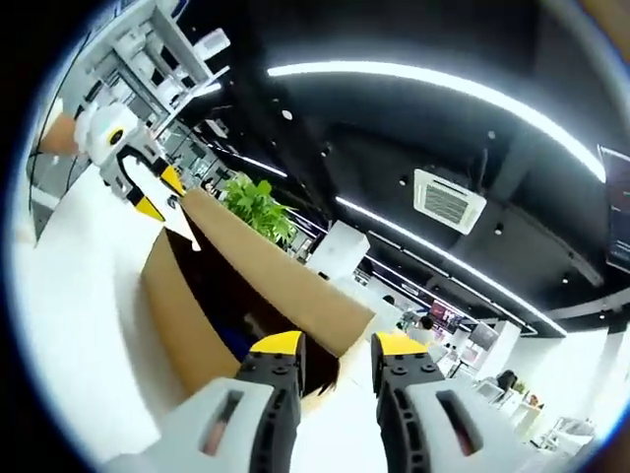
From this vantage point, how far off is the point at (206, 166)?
184.2 in.
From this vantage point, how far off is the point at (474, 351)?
99.2 in.
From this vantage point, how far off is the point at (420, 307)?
206.5 in.
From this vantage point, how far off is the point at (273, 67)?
73.9 in.
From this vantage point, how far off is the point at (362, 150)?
110.7 in.
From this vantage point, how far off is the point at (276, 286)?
4.9 in.
